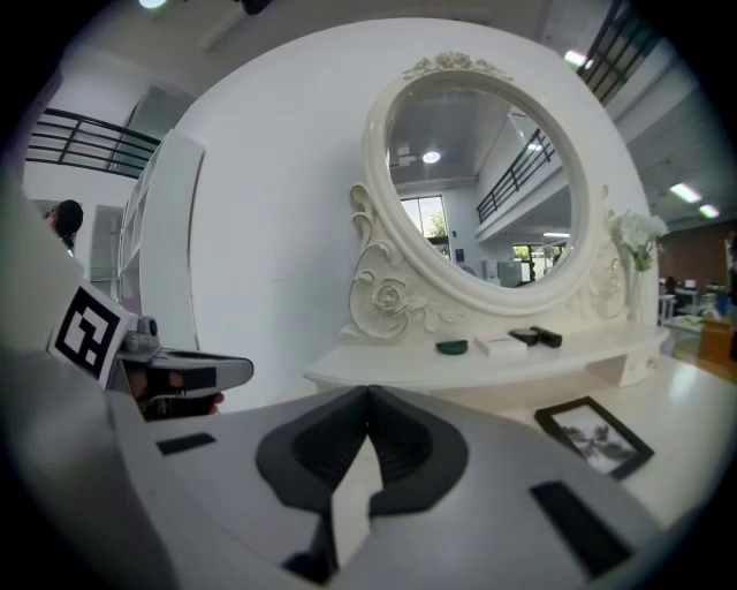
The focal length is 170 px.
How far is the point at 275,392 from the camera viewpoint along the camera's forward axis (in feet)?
1.58

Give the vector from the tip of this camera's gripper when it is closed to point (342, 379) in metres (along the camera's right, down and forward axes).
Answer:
(-0.027, 0.053, 0.103)

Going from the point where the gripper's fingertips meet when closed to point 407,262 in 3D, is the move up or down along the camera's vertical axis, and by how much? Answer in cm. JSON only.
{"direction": "up", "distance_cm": 11.6}

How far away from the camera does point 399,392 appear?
0.312ft

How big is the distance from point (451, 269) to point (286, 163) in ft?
1.82

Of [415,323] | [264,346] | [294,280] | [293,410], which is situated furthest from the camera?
[264,346]

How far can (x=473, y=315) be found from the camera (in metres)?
0.28

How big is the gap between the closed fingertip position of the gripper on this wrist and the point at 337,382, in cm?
12.2

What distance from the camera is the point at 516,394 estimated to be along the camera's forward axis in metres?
0.18

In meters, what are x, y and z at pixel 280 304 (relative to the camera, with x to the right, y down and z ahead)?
(-0.245, 0.021, 0.448)

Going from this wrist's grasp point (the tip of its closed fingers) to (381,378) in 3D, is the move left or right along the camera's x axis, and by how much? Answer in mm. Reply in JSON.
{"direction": "right", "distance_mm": 22}

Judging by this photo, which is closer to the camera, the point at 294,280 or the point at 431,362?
the point at 431,362

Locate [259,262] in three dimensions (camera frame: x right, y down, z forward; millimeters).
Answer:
(-327, -104, 463)

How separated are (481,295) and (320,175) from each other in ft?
1.53

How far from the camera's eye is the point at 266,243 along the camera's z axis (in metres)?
0.45

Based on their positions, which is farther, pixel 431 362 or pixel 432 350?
pixel 432 350

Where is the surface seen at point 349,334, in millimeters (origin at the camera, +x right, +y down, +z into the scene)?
(-40, 76, 342)

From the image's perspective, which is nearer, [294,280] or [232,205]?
[294,280]

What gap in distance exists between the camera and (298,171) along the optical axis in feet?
1.35

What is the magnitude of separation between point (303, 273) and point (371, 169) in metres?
0.28

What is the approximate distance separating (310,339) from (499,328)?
41.9cm

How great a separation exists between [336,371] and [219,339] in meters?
0.64

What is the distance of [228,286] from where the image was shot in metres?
0.51

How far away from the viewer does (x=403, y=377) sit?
203 millimetres

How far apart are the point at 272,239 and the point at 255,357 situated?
38.2cm

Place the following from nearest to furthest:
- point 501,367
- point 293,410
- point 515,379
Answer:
point 293,410, point 515,379, point 501,367

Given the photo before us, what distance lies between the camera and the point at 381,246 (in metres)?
0.30
